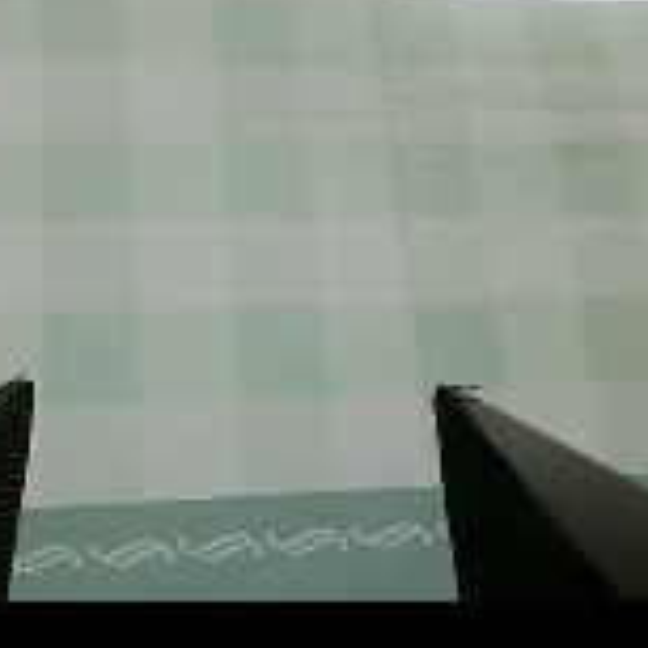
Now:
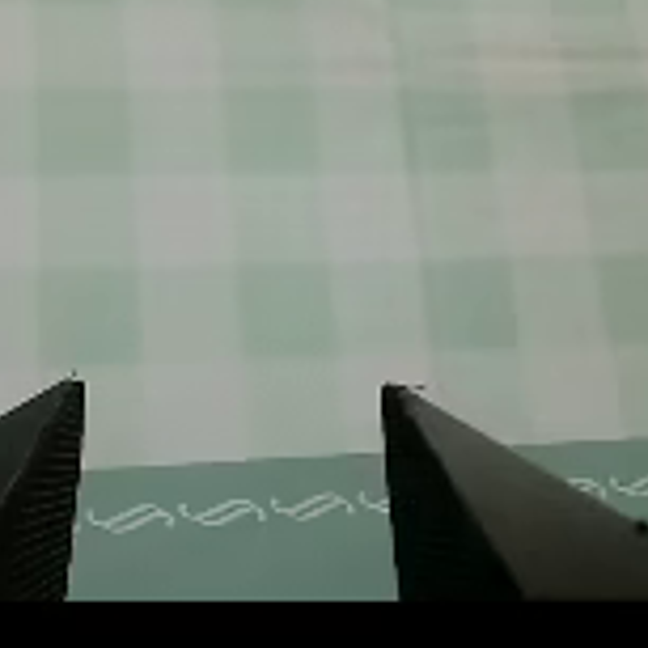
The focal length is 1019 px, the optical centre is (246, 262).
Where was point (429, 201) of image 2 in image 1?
[419, 245]
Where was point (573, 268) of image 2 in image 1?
[559, 309]
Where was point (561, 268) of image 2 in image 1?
[546, 309]
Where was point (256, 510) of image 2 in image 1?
[252, 544]
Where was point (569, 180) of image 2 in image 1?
[553, 224]
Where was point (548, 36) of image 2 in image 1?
[531, 87]
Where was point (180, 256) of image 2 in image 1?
[178, 298]
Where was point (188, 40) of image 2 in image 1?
[186, 92]
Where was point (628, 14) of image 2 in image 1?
[608, 66]
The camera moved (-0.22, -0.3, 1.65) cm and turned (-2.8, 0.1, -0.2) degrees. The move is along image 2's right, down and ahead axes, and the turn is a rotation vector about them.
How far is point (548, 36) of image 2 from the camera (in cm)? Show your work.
Same point in image 1: (531, 87)
Lens distortion: small
Corrected for the turn = (531, 87) rotated by (2.8, -0.1, 0.2) degrees = (533, 36)
Disparity in x = 533 - 548 = -15 px
Pixels from centre = 533 - 246 = 287 px
Depth = (focal length × move right - pixels from centre × move ahead) / disparity = (1019 × (-0.22) - 287 × 1.65) / (-15) = (-224.18 - 473.55) / (-15) = -697.73 / (-15) = 46.5 cm
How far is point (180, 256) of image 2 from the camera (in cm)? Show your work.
Same point in image 1: (178, 298)
Lens distortion: small
Corrected for the turn = (178, 298) rotated by (2.8, -0.1, 0.2) degrees = (176, 248)
Disparity in y = 248 - 256 = -8 px, too small to triangulate
Depth by eye ≈ 41.2 cm
